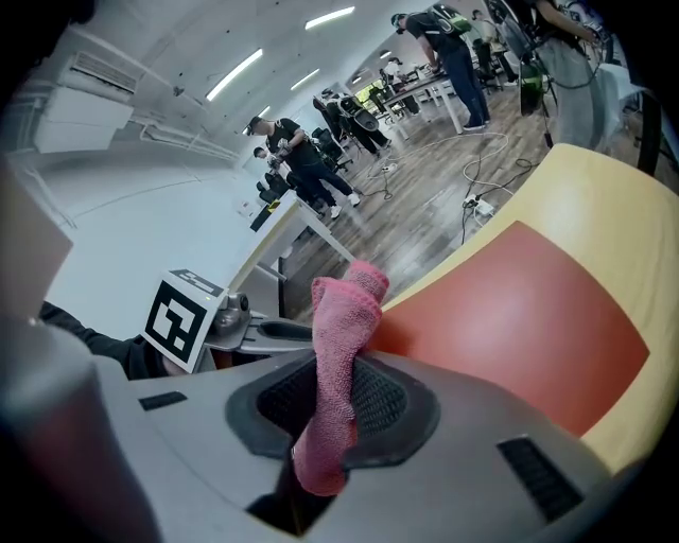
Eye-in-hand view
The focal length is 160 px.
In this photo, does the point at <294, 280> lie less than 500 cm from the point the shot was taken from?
Yes.
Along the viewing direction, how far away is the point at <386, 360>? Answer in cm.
8.1
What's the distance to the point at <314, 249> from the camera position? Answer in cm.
213.0
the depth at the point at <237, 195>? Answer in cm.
326.3
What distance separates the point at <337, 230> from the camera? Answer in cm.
199.1
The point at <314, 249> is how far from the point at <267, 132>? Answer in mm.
1555
